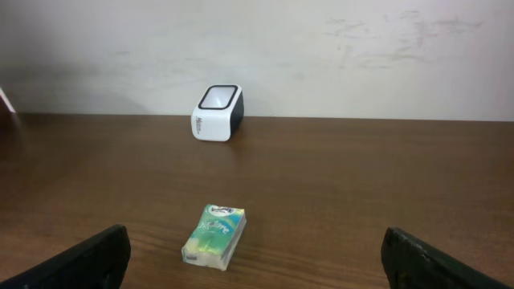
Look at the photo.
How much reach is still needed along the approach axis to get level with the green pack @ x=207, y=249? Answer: 13.2 centimeters
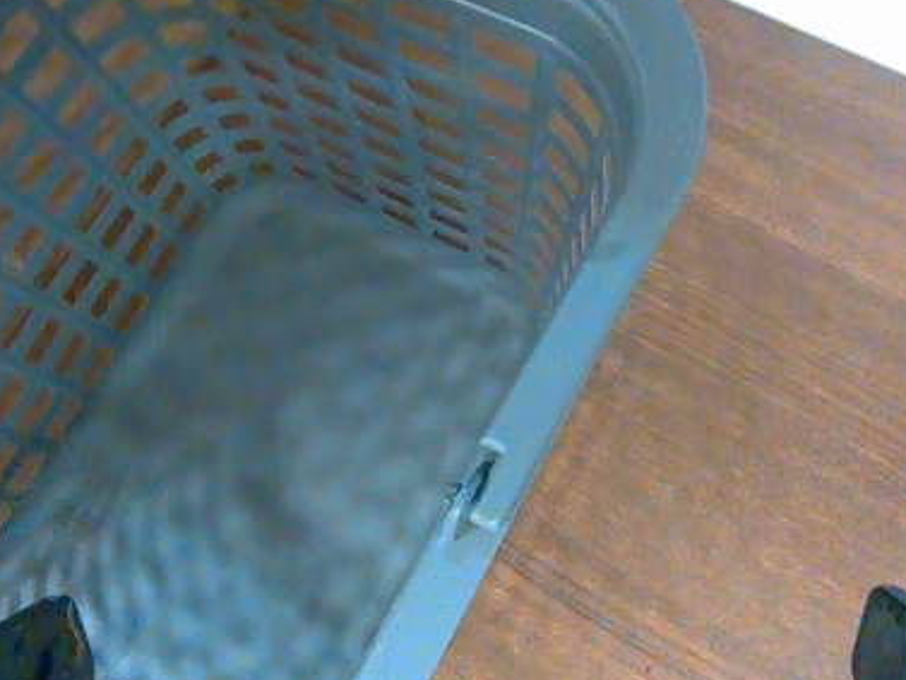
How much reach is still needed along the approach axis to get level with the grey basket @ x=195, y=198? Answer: 40.3 centimeters
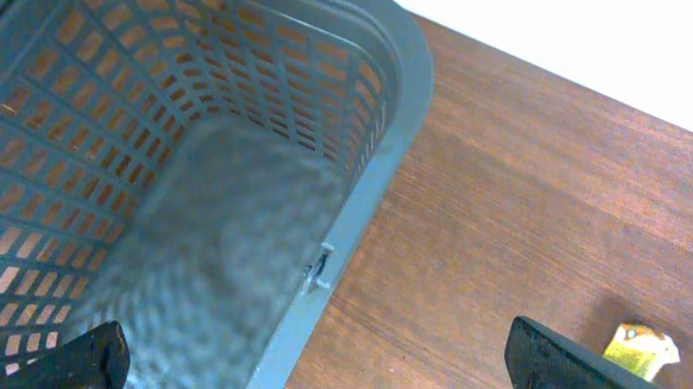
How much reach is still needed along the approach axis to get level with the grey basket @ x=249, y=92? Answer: 36.0 centimeters
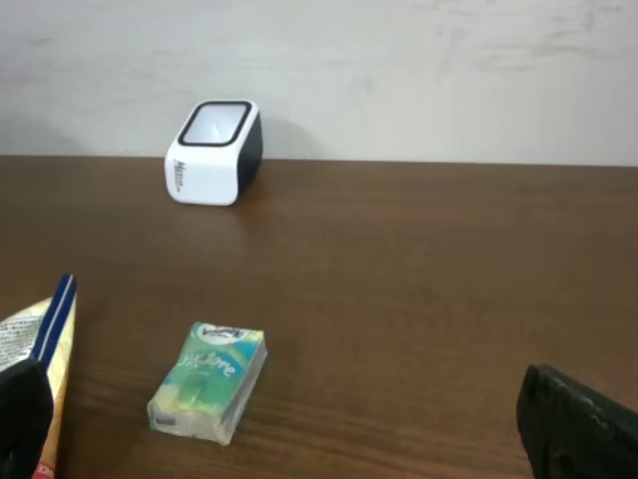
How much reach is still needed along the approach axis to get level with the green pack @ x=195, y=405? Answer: 13.2 centimeters
